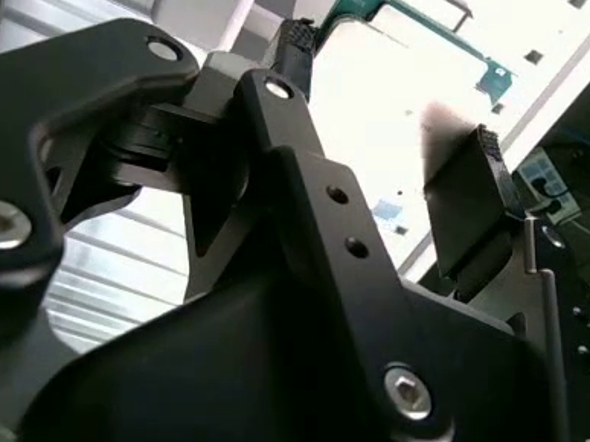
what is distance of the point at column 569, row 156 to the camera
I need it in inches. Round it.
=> 53 in
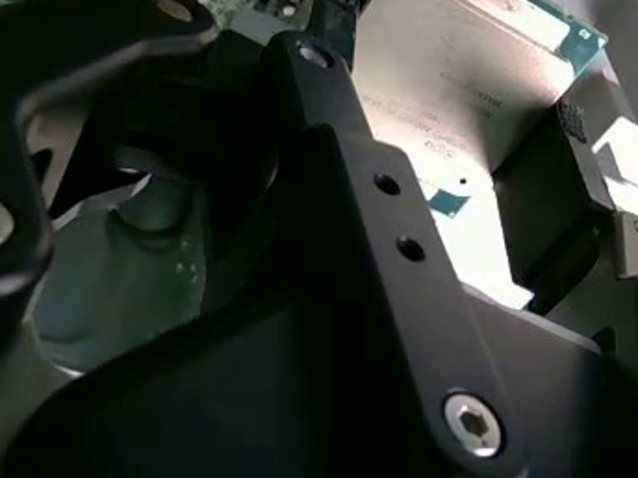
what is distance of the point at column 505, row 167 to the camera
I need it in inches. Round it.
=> 6 in
